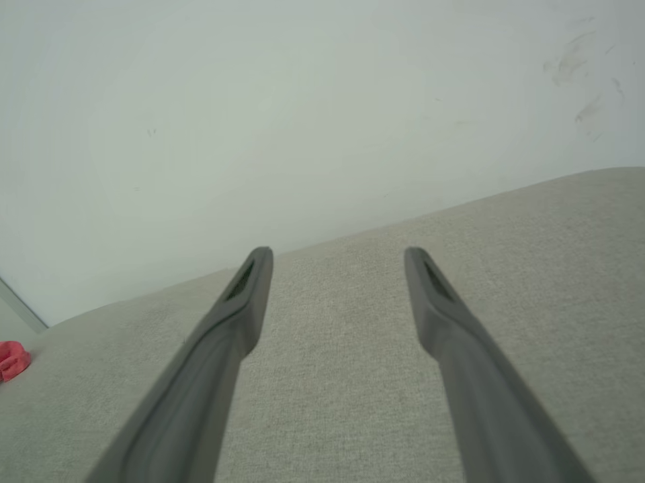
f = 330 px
measured depth of pixel (550, 43) (centimetres) = 48.9
pixel (492, 300) distance to camera (centimetres) = 27.4
pixel (552, 438) distance from lens (centimetres) = 5.2
estimated depth of pixel (209, 397) (centimetres) = 6.7
pixel (128, 347) observed depth (centimetres) = 42.7
depth at pixel (82, 367) (centimetres) = 43.1
